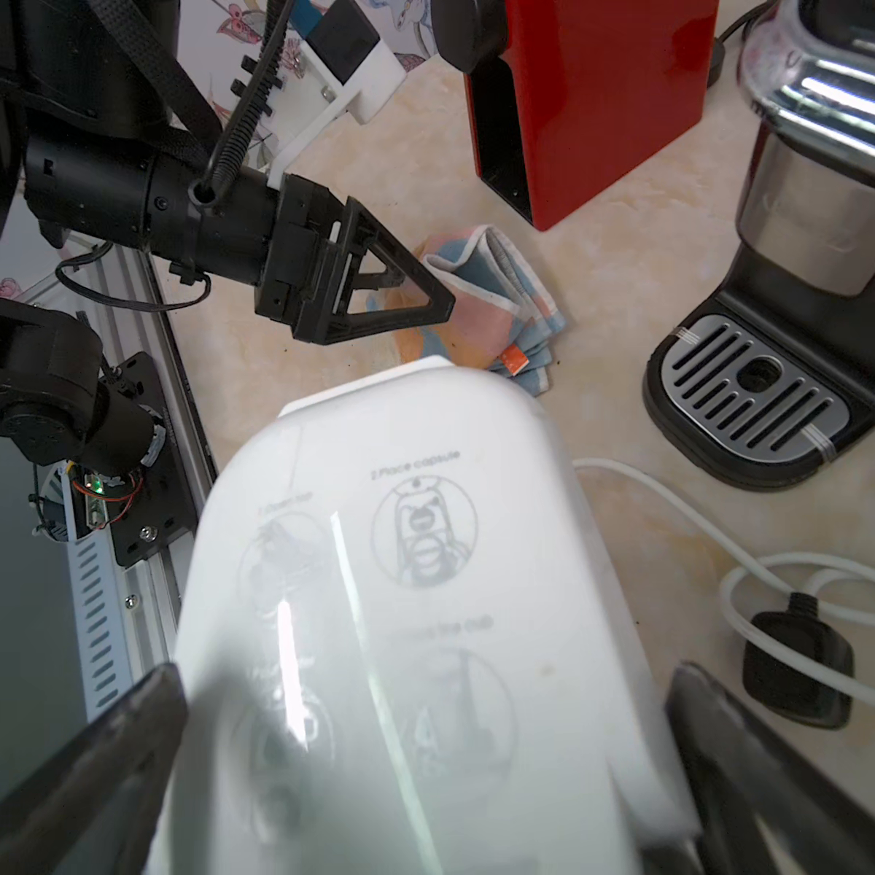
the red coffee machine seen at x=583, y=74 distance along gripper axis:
0.357 m.
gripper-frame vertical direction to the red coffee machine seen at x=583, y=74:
Up.
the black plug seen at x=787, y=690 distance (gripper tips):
0.240 m.
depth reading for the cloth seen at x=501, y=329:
0.352 m.
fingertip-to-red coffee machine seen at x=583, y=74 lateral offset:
0.112 m right.
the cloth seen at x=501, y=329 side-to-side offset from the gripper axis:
0.052 m right.
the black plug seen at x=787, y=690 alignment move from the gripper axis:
0.177 m right, 0.130 m down.
